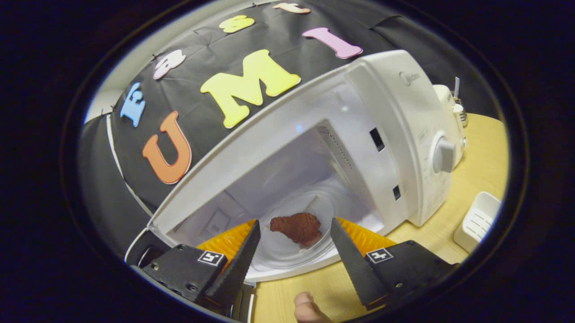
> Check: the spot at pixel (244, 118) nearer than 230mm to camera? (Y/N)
N
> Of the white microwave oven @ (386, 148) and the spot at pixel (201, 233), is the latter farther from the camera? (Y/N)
Y
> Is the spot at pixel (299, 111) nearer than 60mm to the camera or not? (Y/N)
N
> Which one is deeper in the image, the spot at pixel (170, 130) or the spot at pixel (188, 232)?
the spot at pixel (170, 130)
